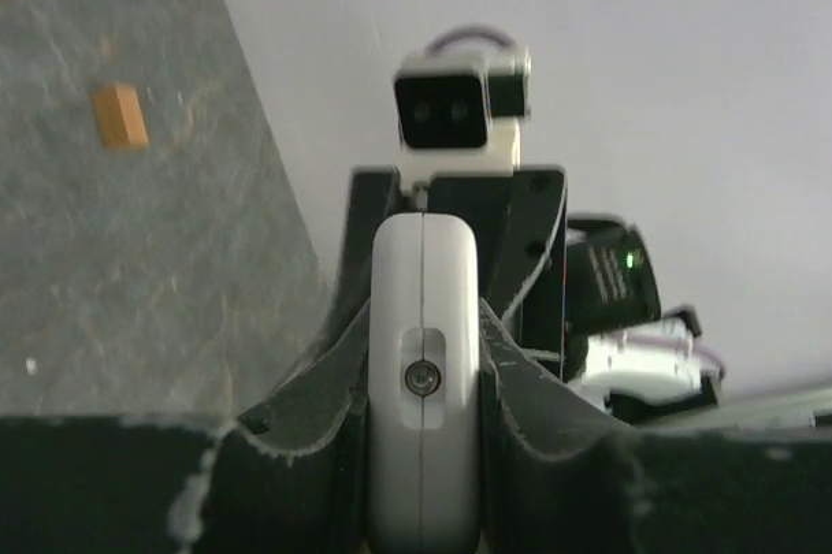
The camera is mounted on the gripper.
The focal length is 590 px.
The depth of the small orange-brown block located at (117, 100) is 483 millimetres.
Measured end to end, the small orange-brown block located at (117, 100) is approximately 55 millimetres.
